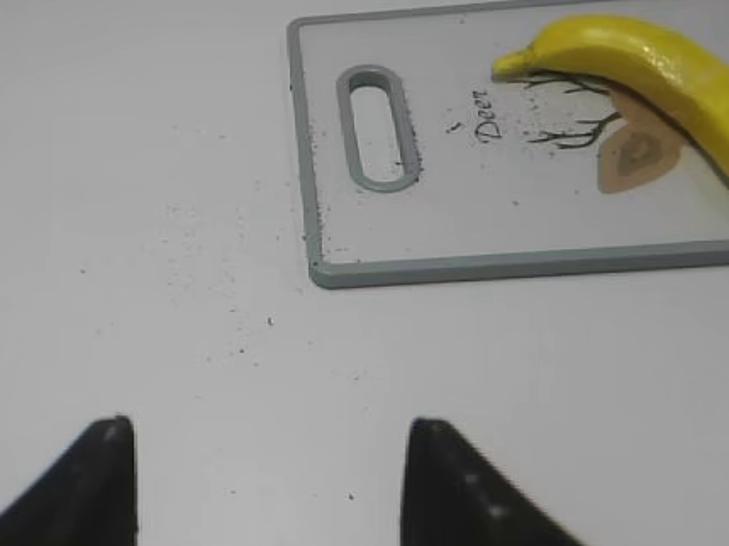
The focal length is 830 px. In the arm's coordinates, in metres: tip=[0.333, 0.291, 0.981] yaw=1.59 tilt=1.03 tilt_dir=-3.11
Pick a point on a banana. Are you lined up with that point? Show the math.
Banana: pixel (699, 90)
Spot straight below the gripper: below the picture
Gap right in the picture ≈ 0.232 m
Gap up in the picture ≈ 0.305 m
Picture right, in the arm's axes = (cos(yaw), sin(yaw)) = (cos(1.59), sin(1.59)) = (-0.019, 1.000)
Picture up, in the arm's axes = (-sin(yaw), cos(yaw)) = (-1.000, -0.019)
Move = gap right × picture right + gap up × picture up = 0.232 × (-0.019, 1.000) + 0.305 × (-1.000, -0.019) = (-0.309, 0.226) m
Goal = tip + move = (0.333, 0.291) + (-0.309, 0.226) = (0.024, 0.517) m
Distance to move = √((-0.309)² + 0.226²) = 0.383 m
Lined up (within 0.02 m)? 0.383 ≥ 0.02, so no
